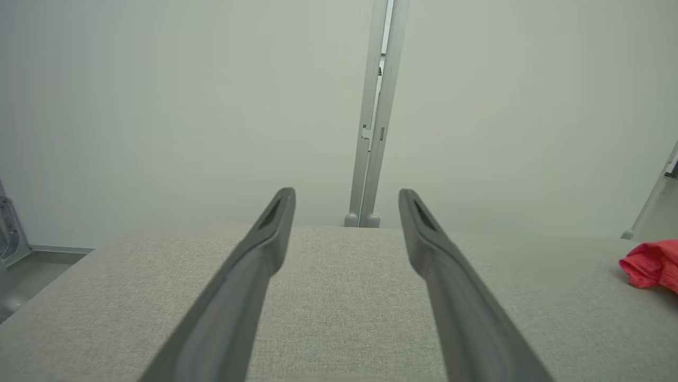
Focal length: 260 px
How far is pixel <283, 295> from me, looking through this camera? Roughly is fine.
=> 30 centimeters
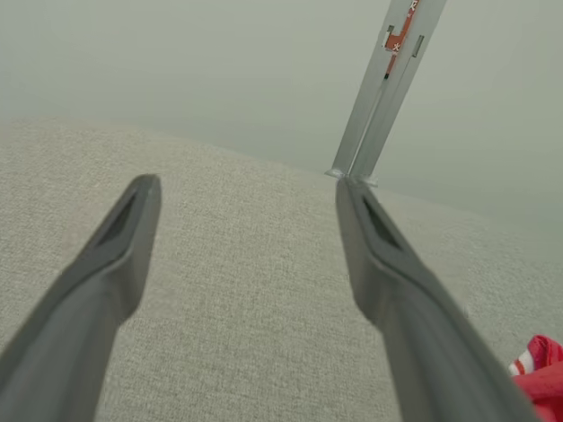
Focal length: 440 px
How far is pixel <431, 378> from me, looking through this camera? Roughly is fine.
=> 7 centimeters
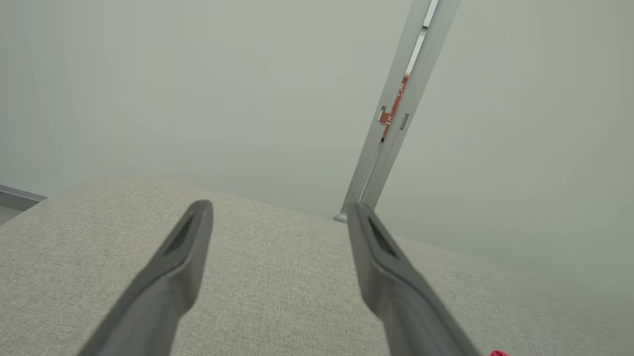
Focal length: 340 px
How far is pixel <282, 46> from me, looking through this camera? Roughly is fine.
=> 69 centimeters
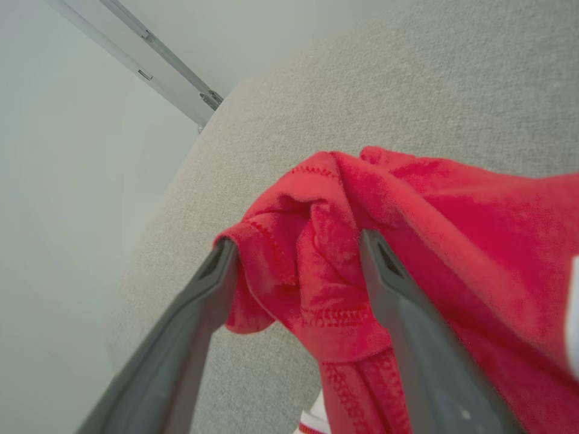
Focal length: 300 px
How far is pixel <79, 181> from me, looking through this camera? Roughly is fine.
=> 77 centimeters
